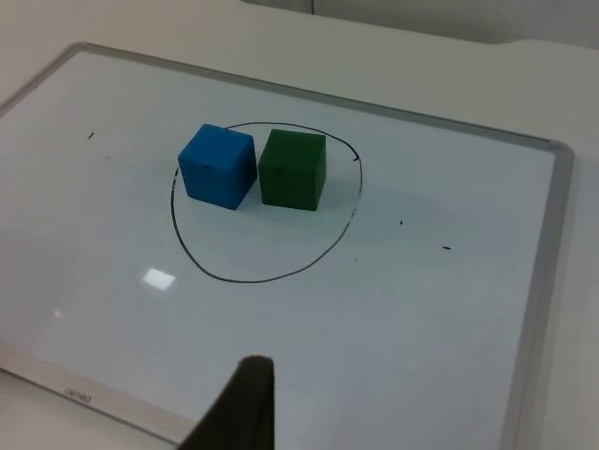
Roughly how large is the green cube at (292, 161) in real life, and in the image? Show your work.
Real size ≈ 6.7 cm
Endpoints: (286, 207), (297, 131)
Size in pixels = √((297 - 286)² + (207 - 131)²) = 77 px
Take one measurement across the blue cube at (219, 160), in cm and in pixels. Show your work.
Real size ≈ 6.7 cm
Endpoints: (207, 202), (228, 130)
Size in pixels = √((228 - 207)² + (202 - 130)²) = 75 px
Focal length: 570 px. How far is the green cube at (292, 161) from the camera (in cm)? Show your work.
Distance from the camera = focal length · real size / size in pixels = 570 · 6.7 / 77 = 49.6 cm
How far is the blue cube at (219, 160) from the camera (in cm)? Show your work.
Distance from the camera = focal length · real size / size in pixels = 570 · 6.7 / 75 = 50.9 cm
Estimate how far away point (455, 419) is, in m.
0.382
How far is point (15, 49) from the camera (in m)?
0.710
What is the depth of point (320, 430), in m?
0.379
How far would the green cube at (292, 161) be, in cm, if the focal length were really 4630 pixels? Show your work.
Distance from the camera = focal length · real size / size in pixels = 4630 · 6.7 / 77 = 402.9 cm
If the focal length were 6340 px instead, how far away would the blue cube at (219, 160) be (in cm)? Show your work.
Distance from the camera = focal length · real size / size in pixels = 6340 · 6.7 / 75 = 566.4 cm
